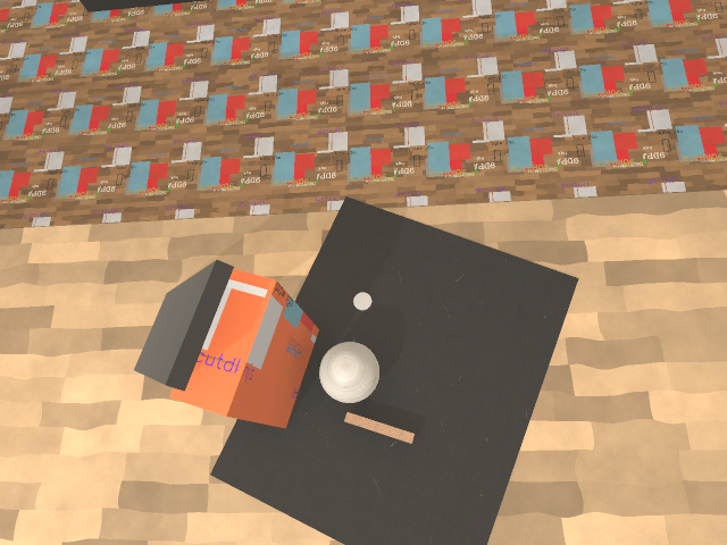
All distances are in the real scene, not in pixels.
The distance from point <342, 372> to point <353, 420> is 56 millimeters.
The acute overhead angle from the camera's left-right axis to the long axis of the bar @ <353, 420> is 18 deg.
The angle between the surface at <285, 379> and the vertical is 0 deg.
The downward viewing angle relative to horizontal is 70 deg.
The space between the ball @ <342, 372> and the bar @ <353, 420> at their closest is 9 millimeters.
